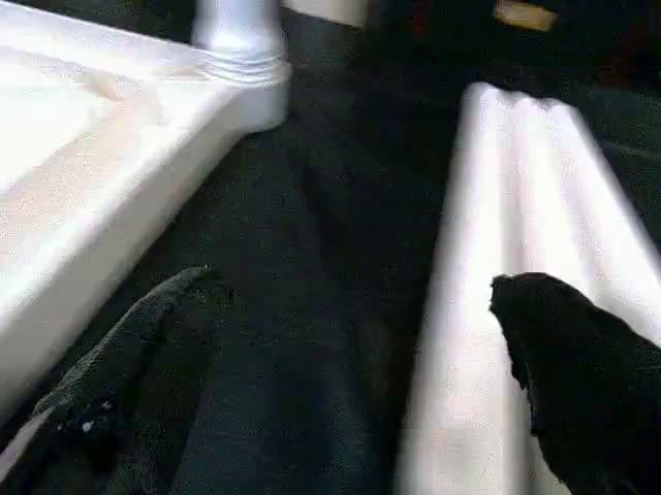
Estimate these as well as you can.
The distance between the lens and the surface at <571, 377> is 7.1 cm.
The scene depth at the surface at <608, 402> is 6.5 cm.
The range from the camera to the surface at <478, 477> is 15.6 cm.
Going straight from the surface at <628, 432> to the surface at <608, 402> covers 0.5 cm.
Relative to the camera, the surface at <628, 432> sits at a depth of 6.1 cm.
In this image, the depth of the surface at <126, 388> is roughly 6.9 cm.
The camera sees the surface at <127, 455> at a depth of 6.6 cm.
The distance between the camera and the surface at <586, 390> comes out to 6.8 cm.
